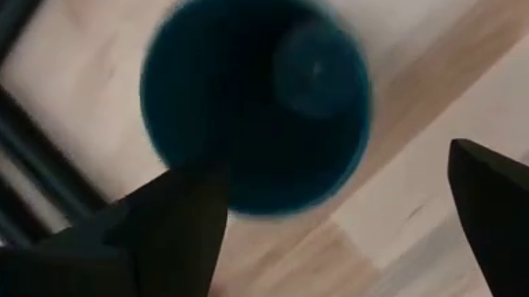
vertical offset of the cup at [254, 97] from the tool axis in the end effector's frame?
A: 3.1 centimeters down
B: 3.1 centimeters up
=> A: 3.1 centimeters down
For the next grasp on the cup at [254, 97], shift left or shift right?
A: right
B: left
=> B: left
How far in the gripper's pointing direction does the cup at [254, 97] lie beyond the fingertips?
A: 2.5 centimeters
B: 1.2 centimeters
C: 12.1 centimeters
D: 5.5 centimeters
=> C: 12.1 centimeters
